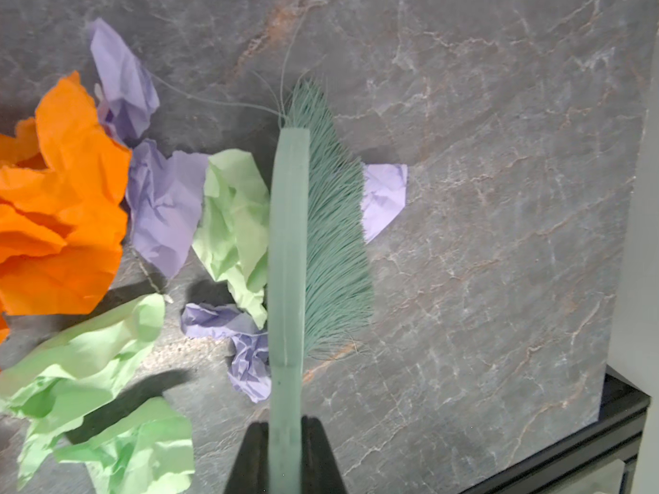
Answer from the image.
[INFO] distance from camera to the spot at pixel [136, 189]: 0.125 meters
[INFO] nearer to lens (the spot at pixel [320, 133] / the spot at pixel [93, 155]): the spot at pixel [93, 155]
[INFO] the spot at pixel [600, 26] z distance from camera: 0.224 meters
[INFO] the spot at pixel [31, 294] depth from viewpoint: 0.102 meters
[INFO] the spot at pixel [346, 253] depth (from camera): 0.181 meters
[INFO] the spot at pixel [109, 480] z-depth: 0.142 meters
